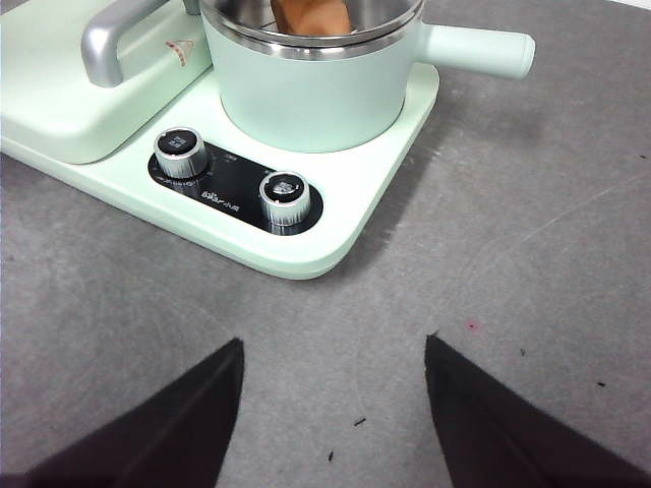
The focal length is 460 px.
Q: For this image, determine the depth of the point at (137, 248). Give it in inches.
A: 14.2
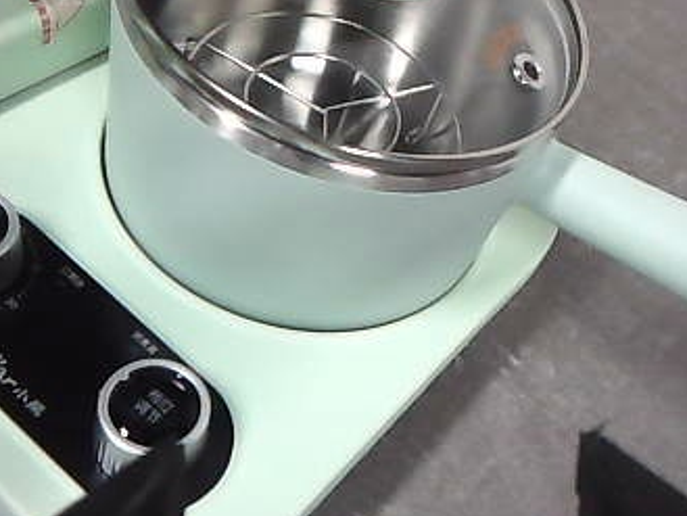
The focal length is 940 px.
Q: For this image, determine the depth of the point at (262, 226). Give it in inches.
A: 11.4
